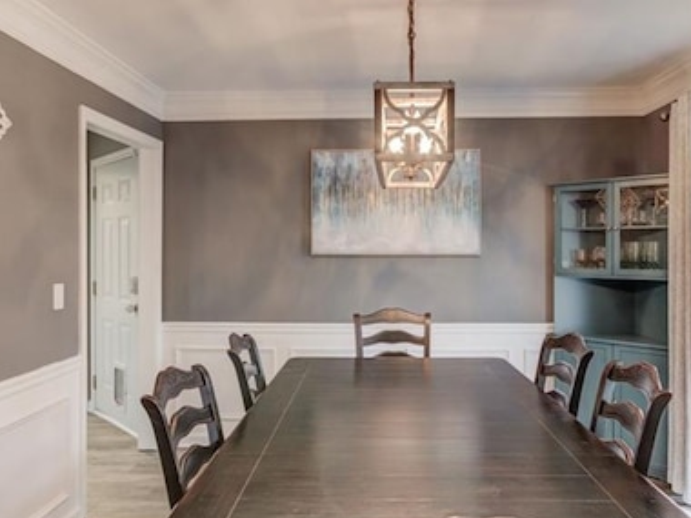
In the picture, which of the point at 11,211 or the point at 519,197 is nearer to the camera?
the point at 11,211

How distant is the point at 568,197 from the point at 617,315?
0.93 metres

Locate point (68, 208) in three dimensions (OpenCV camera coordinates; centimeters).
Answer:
(-145, -27, 294)

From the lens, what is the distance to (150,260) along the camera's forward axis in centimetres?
407

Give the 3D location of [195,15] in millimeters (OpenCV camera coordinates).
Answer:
(-717, -1170, 2674)

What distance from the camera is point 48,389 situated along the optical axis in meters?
2.75

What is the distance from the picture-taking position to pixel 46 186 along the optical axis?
9.07 feet

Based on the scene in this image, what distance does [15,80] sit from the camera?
2.53 m

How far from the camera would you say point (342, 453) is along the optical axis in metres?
1.69

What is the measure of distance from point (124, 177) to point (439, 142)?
3282mm

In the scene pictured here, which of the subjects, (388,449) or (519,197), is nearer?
(388,449)

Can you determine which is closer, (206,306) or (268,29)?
(268,29)

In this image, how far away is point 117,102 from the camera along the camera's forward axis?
3451 millimetres

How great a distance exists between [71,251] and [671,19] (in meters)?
3.29

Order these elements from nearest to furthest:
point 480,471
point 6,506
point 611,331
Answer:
point 480,471, point 6,506, point 611,331

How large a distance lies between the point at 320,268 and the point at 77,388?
176 centimetres

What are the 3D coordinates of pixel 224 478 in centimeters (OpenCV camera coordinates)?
(-32, 59, 151)

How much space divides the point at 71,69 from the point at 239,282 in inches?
69.5

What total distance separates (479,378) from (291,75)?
2.24m

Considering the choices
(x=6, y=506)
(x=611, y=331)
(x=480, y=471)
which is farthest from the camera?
(x=611, y=331)

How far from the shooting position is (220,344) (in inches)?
161

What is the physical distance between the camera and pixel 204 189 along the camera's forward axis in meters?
4.12

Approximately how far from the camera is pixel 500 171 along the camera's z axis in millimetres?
3995
